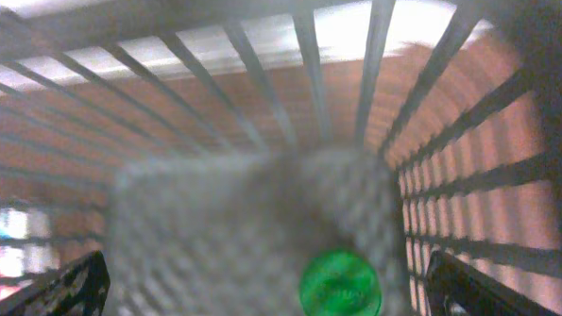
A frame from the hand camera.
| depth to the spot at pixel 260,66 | 20 cm. |
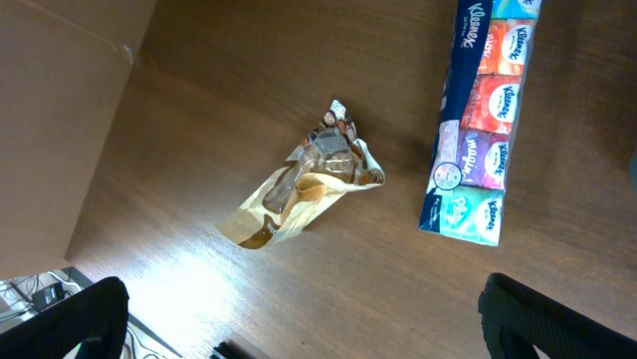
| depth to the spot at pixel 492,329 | 9 cm. |
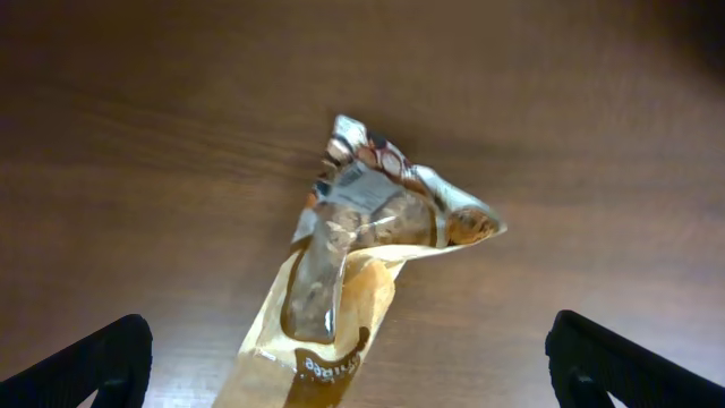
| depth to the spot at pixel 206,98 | 30 cm. |
